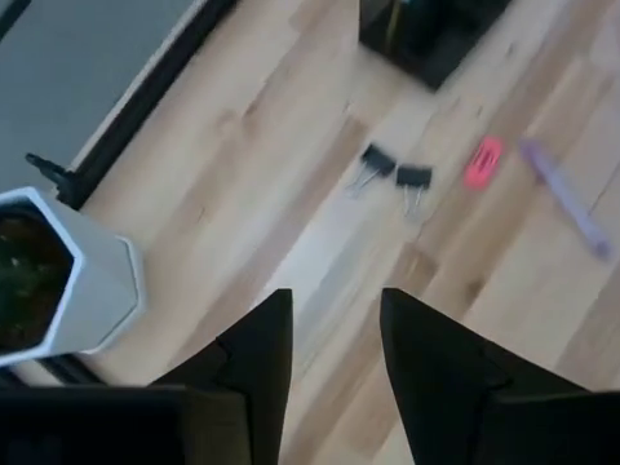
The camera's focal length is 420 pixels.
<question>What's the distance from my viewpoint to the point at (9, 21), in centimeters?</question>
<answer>155 centimeters</answer>
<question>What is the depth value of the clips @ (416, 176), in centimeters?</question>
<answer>42 centimeters</answer>
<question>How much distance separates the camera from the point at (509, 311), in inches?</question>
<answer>16 inches</answer>
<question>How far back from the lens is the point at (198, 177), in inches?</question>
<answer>18 inches</answer>
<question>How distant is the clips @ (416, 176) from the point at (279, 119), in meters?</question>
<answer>0.16 meters</answer>
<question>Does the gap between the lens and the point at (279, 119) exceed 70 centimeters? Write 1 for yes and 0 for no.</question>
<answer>0</answer>
